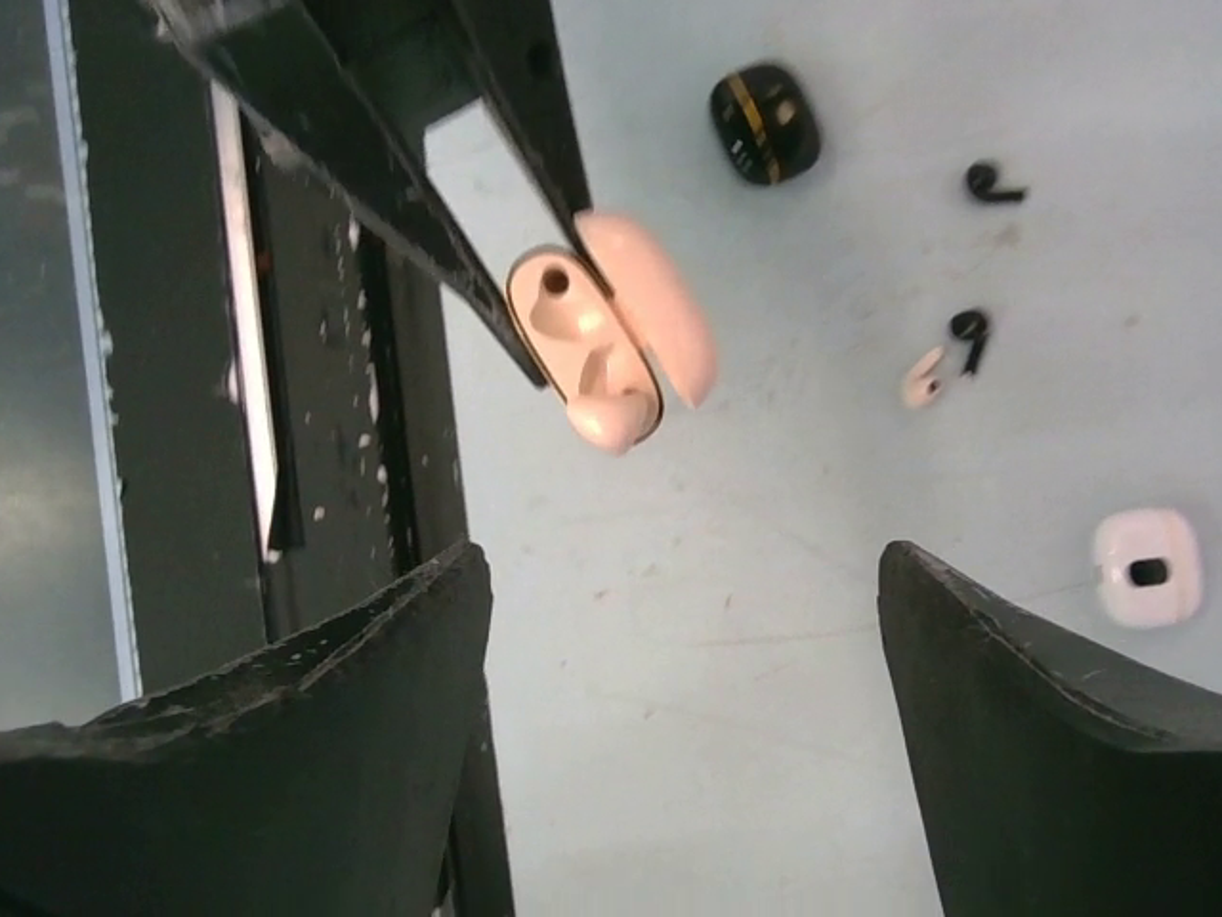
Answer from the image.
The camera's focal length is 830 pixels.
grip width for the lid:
16 millimeters
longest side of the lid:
49 millimeters
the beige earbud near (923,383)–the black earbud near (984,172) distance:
102 millimeters
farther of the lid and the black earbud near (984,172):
The black earbud
